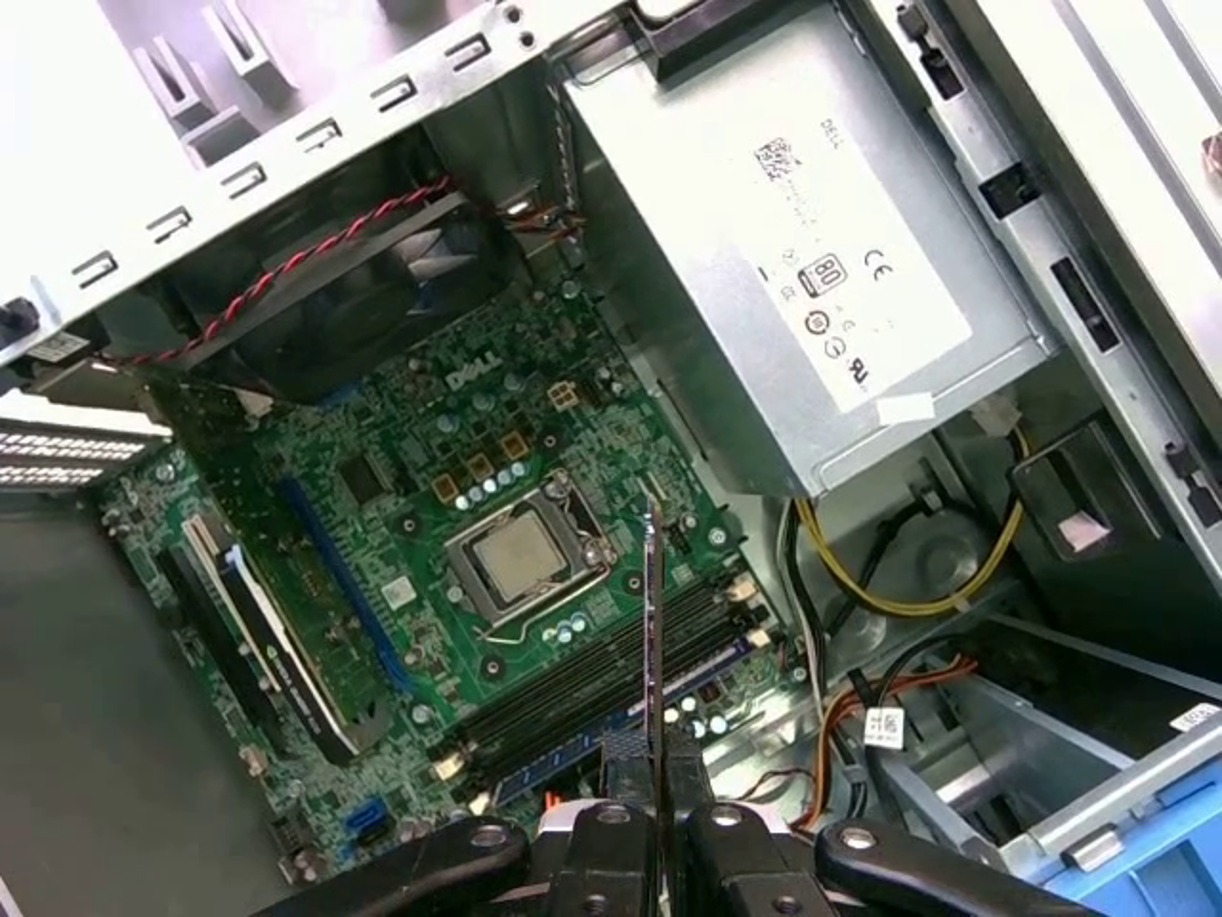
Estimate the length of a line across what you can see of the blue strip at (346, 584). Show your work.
True size ~ 11.1 cm
Edge pixels: (285, 478), (409, 691)
Size in the image = sqrt((409 - 285)**2 + (691 - 478)**2) = 246 px
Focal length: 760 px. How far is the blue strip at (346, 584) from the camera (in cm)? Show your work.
Distance from the camera = focal length * true size / size in the image = 760 * 11.1 / 246 = 34.3 cm
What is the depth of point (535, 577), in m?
0.340
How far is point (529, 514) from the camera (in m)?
0.341
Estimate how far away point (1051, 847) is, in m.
0.196
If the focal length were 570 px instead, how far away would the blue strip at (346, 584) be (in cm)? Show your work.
Distance from the camera = focal length * true size / size in the image = 570 * 11.1 / 246 = 25.7 cm
